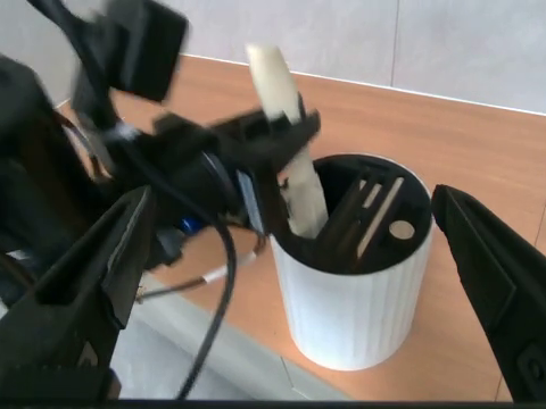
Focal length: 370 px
Which is the far one, the single white utensil holder seen at column 356, row 301 or the surface at column 193, row 202?
The single white utensil holder seen at column 356, row 301
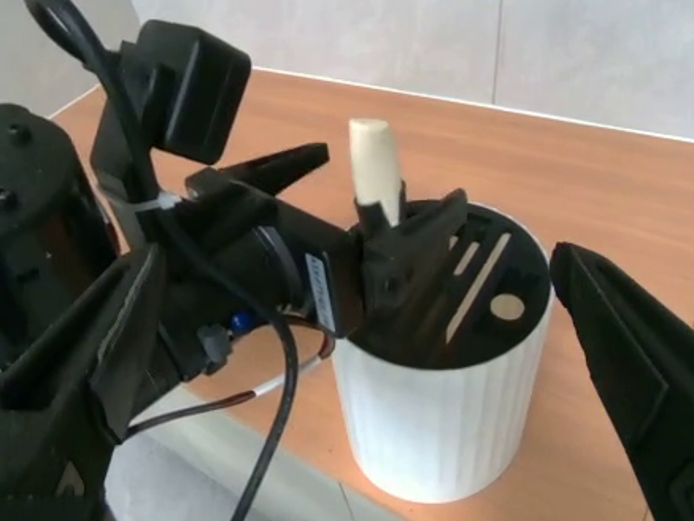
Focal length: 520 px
Which is the far one, the surface at column 200, row 107 or the holder seen at column 443, row 421?
The holder seen at column 443, row 421
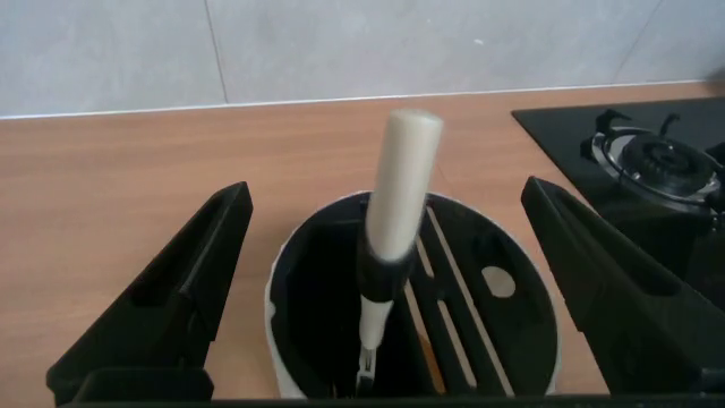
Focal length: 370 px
Which is the far one, the surface at column 574, row 50 or the surface at column 237, row 48?
The surface at column 574, row 50
